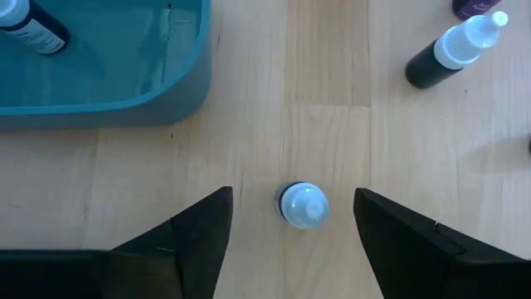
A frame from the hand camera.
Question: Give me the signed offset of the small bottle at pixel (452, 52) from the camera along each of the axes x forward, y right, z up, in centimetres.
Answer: (11.5, 8.0, 4.3)

